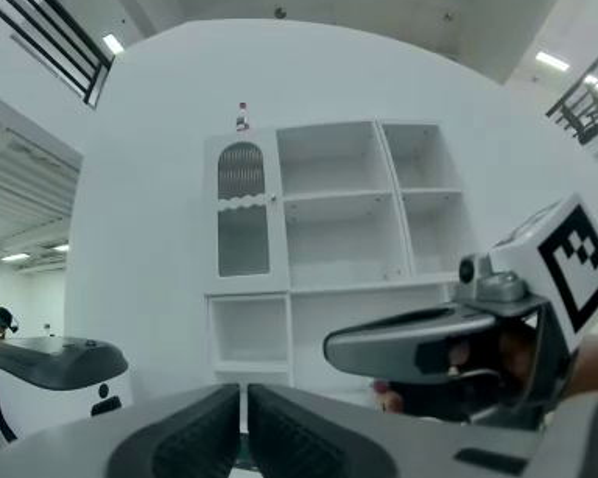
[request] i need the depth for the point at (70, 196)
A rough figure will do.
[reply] 2073 mm
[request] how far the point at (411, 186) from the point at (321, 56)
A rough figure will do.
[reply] 1000 mm
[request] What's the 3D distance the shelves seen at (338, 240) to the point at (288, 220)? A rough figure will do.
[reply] 235 mm
